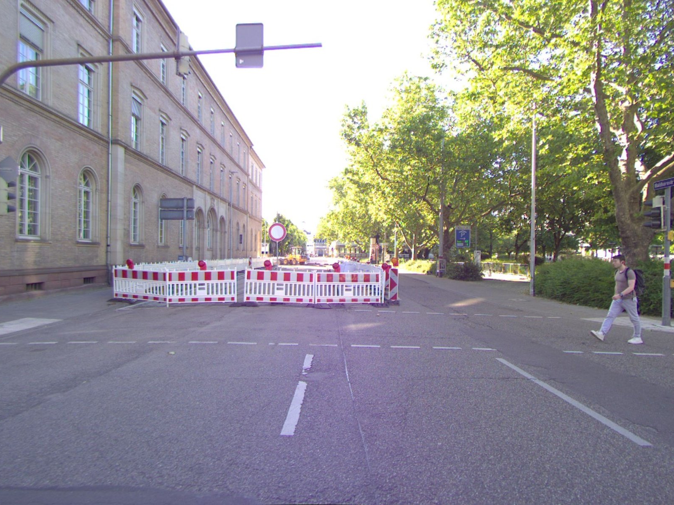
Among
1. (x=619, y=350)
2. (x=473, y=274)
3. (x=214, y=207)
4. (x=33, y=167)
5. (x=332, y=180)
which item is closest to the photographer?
(x=619, y=350)

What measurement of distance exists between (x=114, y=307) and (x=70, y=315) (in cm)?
135

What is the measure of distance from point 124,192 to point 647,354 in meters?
18.7

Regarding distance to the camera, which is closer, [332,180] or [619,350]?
[619,350]

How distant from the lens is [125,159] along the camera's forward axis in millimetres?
18099

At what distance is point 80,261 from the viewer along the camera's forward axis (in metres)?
15.3

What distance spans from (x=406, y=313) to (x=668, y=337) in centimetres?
543

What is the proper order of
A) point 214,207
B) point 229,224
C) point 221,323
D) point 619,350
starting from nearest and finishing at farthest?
1. point 619,350
2. point 221,323
3. point 214,207
4. point 229,224

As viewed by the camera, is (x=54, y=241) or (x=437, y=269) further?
(x=437, y=269)

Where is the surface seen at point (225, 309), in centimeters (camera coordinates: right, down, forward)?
(-286, 140, 1043)

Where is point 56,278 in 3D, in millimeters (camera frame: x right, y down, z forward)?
(-9581, 863, 13653)

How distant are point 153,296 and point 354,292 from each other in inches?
289

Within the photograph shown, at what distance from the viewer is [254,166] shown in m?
54.3

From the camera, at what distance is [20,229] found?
40.8 ft

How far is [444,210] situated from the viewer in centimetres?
3407

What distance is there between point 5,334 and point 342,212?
57.0 metres

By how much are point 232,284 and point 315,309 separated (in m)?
9.78

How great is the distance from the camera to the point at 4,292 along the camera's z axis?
37.0ft

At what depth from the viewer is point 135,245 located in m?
19.1

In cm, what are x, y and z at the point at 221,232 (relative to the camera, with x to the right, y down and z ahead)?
(-1032, -168, 3640)

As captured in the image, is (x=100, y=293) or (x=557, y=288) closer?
(x=100, y=293)

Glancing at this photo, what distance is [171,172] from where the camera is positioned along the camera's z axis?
23687 millimetres

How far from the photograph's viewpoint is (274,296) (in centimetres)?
1234
